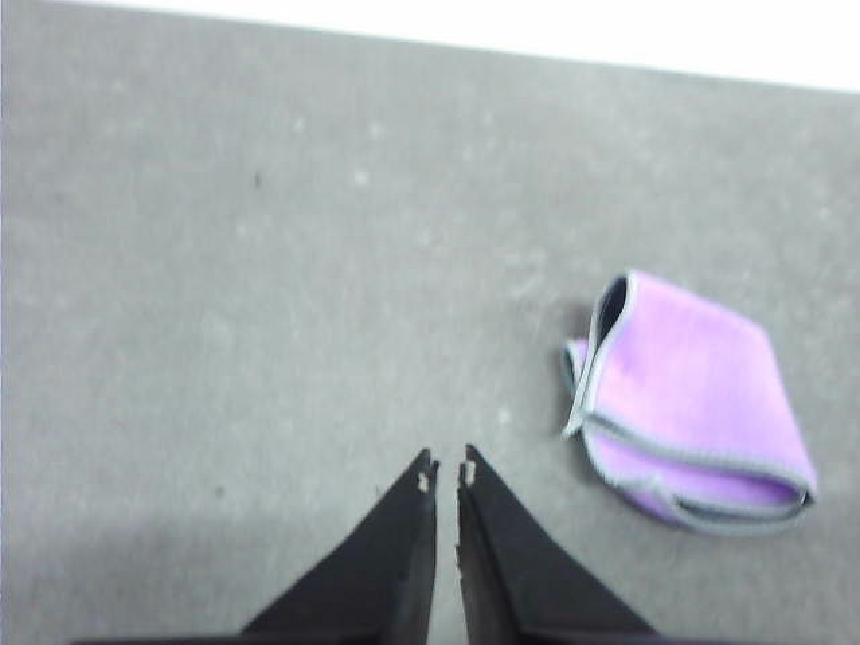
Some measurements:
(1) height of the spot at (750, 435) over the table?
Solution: About 2.4 cm.
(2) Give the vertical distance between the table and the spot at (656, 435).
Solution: About 1.6 cm.
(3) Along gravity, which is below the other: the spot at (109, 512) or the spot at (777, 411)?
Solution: The spot at (109, 512).
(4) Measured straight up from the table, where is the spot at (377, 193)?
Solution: About 0.0 cm.
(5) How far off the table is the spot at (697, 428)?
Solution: About 1.5 cm.
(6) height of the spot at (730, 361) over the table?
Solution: About 2.4 cm.
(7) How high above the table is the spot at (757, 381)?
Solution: About 2.3 cm.
